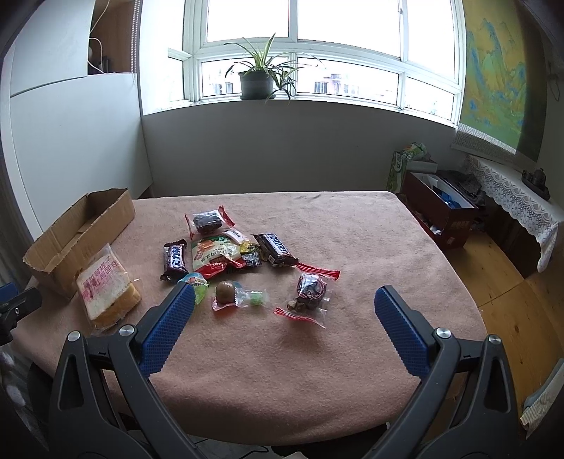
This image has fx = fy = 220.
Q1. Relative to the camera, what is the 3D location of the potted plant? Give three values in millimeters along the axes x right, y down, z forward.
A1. (-96, -534, 695)

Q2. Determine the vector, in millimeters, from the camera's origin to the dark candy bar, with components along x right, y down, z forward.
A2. (-8, 36, 289)

